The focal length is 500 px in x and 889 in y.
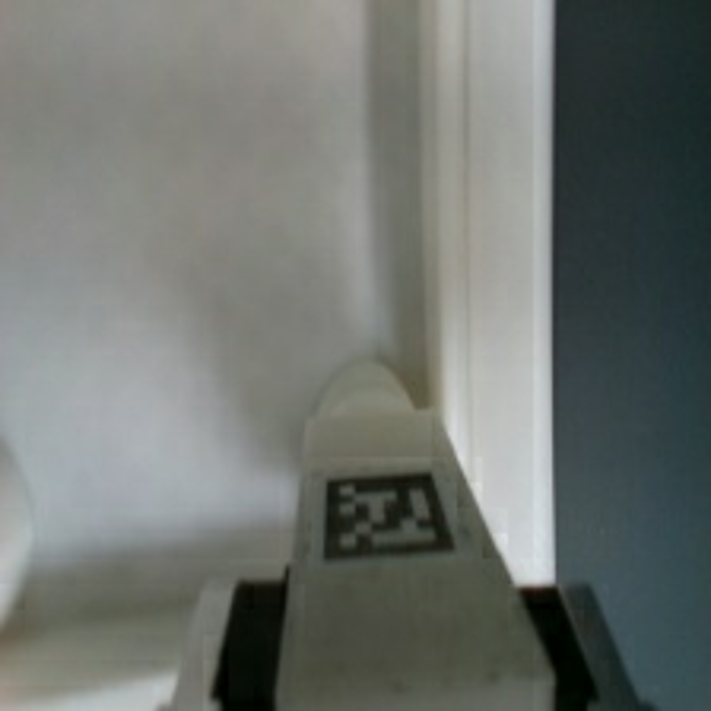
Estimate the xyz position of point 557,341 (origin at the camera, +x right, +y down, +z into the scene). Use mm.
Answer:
(60, -2, 153)

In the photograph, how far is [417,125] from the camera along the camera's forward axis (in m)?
0.142

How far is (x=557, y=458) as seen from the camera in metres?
0.156

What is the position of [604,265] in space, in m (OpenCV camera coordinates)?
(0.074, -0.014, 0.152)

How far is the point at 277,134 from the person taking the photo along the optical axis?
0.140m

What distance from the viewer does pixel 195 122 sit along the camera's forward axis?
13.8cm

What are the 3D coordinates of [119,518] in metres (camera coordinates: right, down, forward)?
(-0.069, 0.027, 0.144)

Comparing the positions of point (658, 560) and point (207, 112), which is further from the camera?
point (658, 560)

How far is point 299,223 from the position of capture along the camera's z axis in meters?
0.142

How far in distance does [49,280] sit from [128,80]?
3.8 centimetres

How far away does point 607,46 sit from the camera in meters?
0.147

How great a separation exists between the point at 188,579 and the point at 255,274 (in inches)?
2.12

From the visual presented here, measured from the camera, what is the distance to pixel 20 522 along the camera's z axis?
0.141 meters

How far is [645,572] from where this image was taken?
0.160 m

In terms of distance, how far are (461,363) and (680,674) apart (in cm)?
10.7

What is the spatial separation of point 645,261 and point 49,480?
0.179m

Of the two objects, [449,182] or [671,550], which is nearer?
[449,182]

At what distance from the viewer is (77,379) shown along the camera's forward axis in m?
0.141

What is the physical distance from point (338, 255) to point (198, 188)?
40 millimetres

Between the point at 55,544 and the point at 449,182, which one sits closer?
the point at 449,182

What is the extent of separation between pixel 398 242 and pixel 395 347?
0.056 ft
